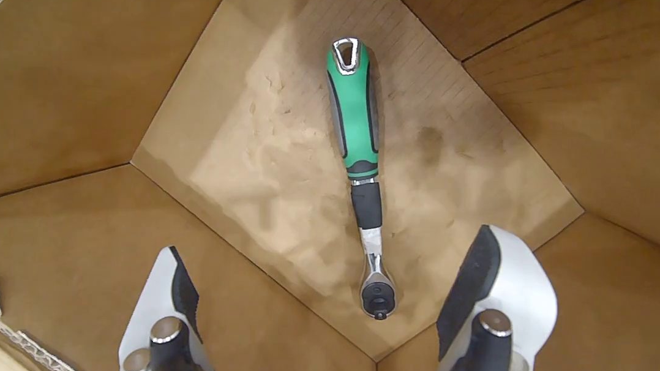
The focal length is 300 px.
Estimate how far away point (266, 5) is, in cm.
18.6
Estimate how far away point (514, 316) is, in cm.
7.4
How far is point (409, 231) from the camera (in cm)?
23.7
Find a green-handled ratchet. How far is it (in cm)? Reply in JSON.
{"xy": [353, 99], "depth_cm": 18.1}
